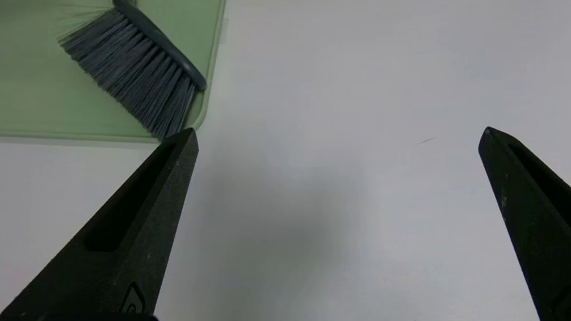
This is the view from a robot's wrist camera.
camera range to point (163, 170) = 0.099 meters
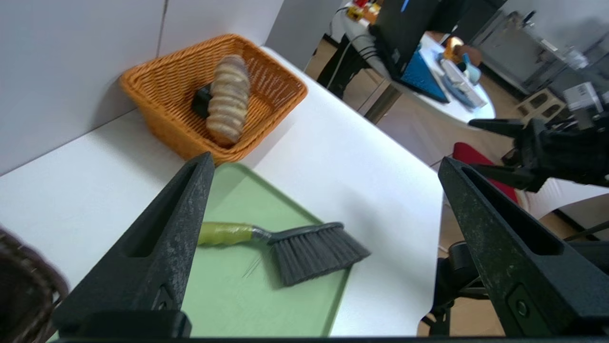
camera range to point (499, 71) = 4.439 meters
